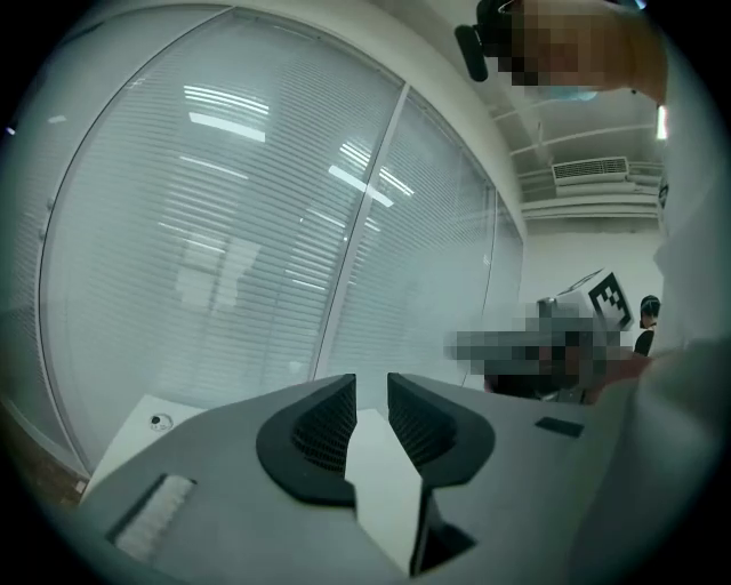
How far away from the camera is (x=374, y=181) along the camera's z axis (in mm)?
569

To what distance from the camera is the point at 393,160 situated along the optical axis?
623 mm

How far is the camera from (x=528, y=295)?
157.7cm

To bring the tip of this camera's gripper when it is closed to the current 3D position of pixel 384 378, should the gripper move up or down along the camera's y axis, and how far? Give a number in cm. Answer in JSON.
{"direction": "down", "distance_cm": 32.6}

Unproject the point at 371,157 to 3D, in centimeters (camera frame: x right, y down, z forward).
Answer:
(1.6, -51.9, 56.6)

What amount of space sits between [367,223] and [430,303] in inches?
18.66

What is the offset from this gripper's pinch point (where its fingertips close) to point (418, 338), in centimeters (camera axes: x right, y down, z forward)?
(23.3, 17.2, 67.4)

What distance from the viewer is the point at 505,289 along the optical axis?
4.386ft

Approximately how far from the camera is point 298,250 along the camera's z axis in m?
0.487

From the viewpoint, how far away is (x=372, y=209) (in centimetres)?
59.8

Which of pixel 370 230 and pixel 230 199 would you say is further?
pixel 370 230

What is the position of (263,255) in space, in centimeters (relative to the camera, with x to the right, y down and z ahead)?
(-29.3, -10.1, 43.5)

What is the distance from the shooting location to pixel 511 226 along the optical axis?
1.394 metres

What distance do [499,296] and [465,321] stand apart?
607 mm

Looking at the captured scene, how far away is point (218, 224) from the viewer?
0.358m

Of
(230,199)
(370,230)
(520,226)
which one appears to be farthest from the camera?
(520,226)

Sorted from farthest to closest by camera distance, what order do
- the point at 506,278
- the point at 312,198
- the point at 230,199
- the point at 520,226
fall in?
the point at 520,226
the point at 506,278
the point at 312,198
the point at 230,199

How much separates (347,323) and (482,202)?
4.168ft

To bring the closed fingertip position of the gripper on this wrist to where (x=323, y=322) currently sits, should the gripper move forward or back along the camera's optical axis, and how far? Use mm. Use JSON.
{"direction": "forward", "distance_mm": 439}

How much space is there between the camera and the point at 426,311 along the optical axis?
2.608 feet

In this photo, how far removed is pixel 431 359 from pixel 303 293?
2.380ft

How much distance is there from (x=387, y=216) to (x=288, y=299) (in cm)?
47.0

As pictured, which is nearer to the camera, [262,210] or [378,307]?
[262,210]

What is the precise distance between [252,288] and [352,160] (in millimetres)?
544

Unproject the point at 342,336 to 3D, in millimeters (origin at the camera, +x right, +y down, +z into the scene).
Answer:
(-90, 158, 587)

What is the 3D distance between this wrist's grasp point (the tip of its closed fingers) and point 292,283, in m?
0.451

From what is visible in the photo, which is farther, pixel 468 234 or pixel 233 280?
pixel 468 234
